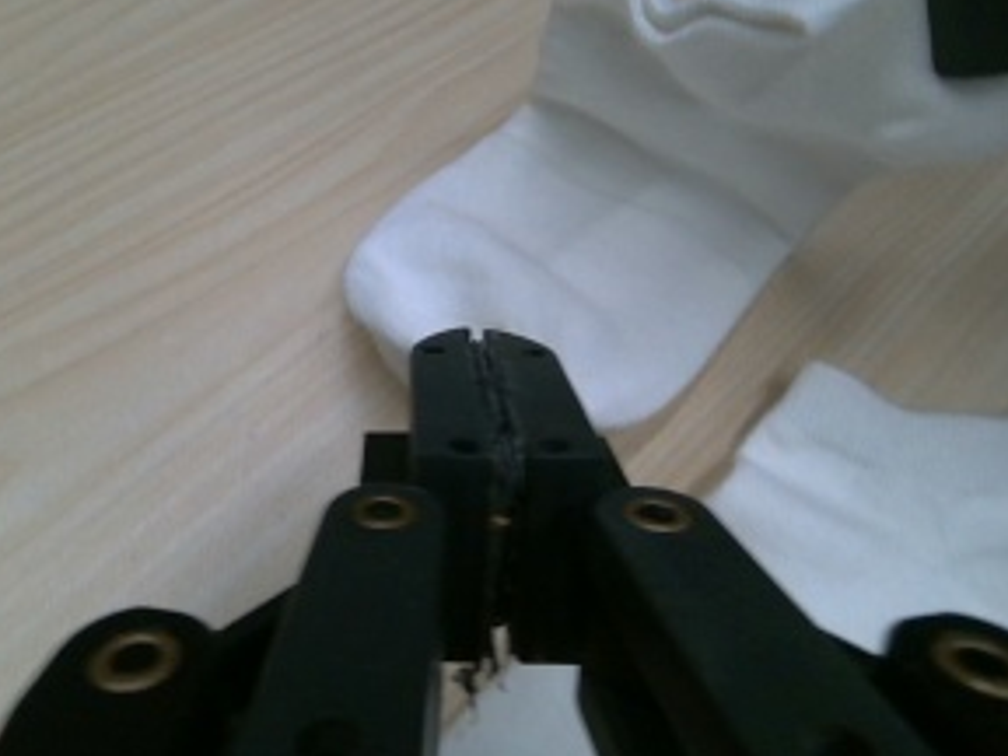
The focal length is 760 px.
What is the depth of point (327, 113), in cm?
21.5
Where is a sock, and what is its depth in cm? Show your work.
Position in the image: (600, 232)
Edge pixels: (554, 16), (757, 288)
Size in pixels = √((757 − 554)² + (288 − 16)²) = 339 px
True size ≈ 7.8 cm
Depth = focal length × true size / size in pixels = 760 × 7.8 / 339 = 17.5 cm
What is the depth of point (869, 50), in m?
0.12
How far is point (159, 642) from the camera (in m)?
0.06
